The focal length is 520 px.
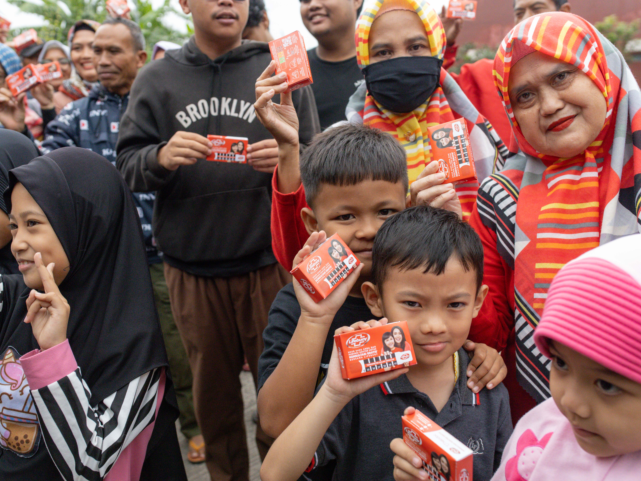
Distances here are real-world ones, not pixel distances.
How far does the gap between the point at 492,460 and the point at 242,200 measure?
1942 mm

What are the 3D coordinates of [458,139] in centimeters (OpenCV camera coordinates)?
(53, -38, 199)

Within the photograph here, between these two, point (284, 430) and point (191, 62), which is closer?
point (284, 430)

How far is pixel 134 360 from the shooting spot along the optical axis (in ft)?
6.51

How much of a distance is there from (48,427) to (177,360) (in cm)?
228

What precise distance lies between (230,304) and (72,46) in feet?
14.1

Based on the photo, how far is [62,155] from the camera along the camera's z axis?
2.08 m

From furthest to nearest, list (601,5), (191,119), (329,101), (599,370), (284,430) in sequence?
1. (601,5)
2. (329,101)
3. (191,119)
4. (284,430)
5. (599,370)

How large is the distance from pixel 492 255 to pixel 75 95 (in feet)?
17.2

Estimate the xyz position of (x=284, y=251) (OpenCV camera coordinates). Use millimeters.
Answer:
(-161, 51, 2311)

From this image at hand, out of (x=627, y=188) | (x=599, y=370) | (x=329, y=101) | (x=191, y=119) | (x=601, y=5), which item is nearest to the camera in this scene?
(x=599, y=370)

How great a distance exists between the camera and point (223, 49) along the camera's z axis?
126 inches

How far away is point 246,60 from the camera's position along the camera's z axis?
3179mm

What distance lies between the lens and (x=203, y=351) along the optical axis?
10.1 ft

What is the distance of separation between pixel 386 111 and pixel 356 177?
0.93m

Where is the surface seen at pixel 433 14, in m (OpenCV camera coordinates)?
(0.56, -1.11, 2.58)

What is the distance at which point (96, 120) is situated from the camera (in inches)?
162

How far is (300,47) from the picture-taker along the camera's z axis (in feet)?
7.14

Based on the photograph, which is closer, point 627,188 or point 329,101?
point 627,188

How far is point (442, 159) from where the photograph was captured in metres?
1.98

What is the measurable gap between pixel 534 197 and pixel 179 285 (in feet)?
6.82

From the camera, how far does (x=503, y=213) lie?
201 centimetres
